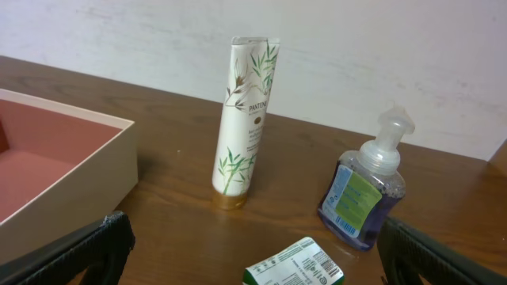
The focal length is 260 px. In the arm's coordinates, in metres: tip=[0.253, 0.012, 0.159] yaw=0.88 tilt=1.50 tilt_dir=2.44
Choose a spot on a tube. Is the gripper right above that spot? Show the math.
Tube: at (254, 54)
Spot straight below the gripper: below the image
Gap right in the image ≈ -0.002 m
Gap up in the image ≈ 0.196 m
Image right, in the arm's axes = (cos(yaw), sin(yaw)) = (cos(0.88), sin(0.88)) = (0.637, 0.771)
Image up, in the arm's axes = (-sin(yaw), cos(yaw)) = (-0.771, 0.637)
Move = gap right × image right + gap up × image up = -0.002 × (0.637, 0.771) + 0.196 × (-0.771, 0.637) = (-0.152, 0.123) m
New position = tip + move = (0.253, 0.012) + (-0.152, 0.123) = (0.101, 0.135) m
Distance to move = √((-0.152)² + 0.123²) = 0.196 m
Lined up (within 0.02 m)? 0.196 ≥ 0.02, so no
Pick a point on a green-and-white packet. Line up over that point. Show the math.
Green-and-white packet: at (302, 265)
Spot straight below the gripper: below the image
Gap right in the image ≈ 0.069 m
Gap up in the image ≈ 0.096 m
Image right, in the arm's axes = (cos(yaw), sin(yaw)) = (cos(0.88), sin(0.88)) = (0.637, 0.771)
Image up, in the arm's axes = (-sin(yaw), cos(yaw)) = (-0.771, 0.637)
Move = gap right × image right + gap up × image up = 0.069 × (0.637, 0.771) + 0.096 × (-0.771, 0.637) = (-0.030, 0.114) m
New position = tip + move = (0.253, 0.012) + (-0.030, 0.114) = (0.223, 0.126) m
Distance to move = √((-0.030)² + 0.114²) = 0.118 m
Lined up already (within 0.02 m)? 0.118 ≥ 0.02, so no
